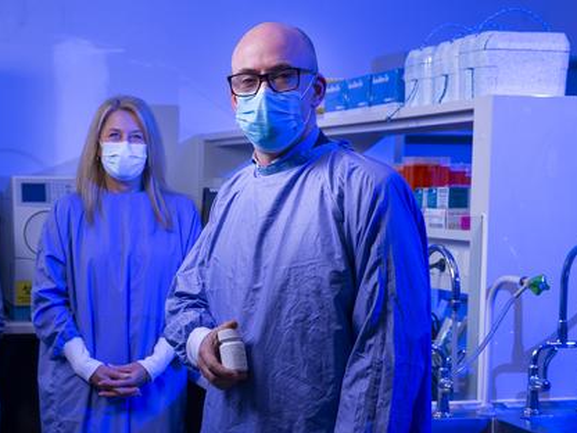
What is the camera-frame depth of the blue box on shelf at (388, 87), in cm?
257.6
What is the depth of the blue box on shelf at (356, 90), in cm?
278.5
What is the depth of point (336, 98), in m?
3.000
